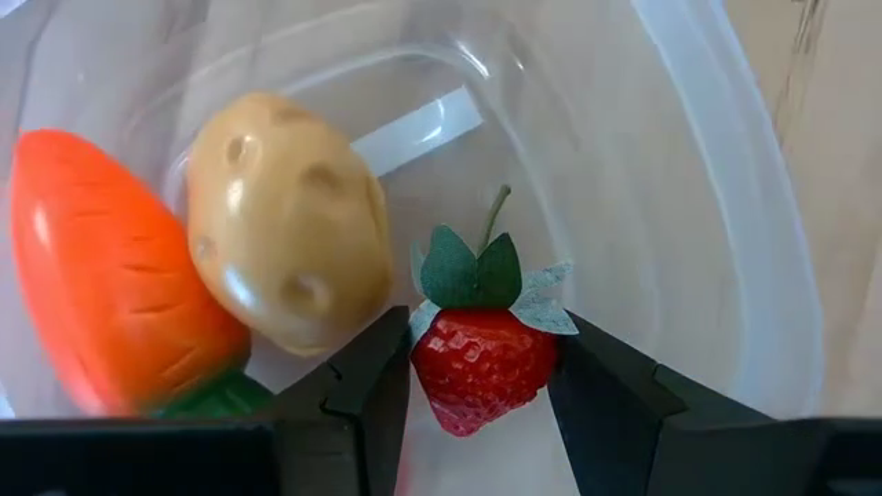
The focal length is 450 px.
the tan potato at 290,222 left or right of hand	left
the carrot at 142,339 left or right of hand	left
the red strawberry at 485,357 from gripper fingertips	24 mm
